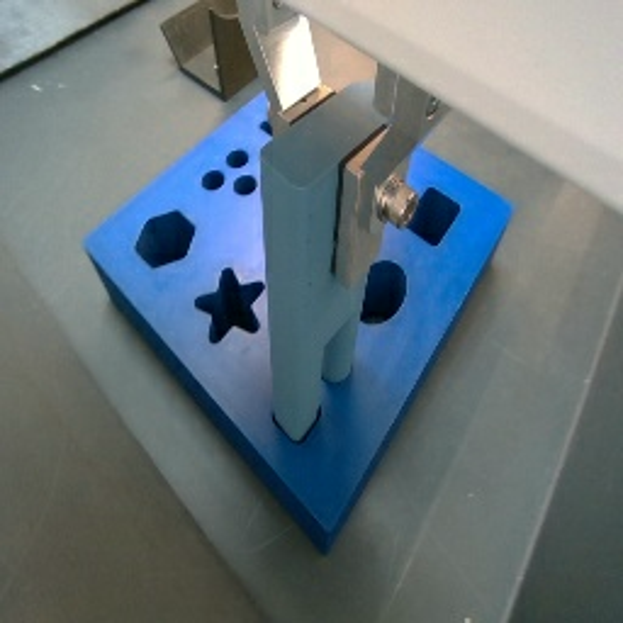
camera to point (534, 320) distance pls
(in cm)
30 cm.

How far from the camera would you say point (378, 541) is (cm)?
23 cm.

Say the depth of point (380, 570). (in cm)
22 cm.

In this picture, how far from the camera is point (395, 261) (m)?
0.26 m.

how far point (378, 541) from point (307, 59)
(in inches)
8 in.

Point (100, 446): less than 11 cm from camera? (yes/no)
No.

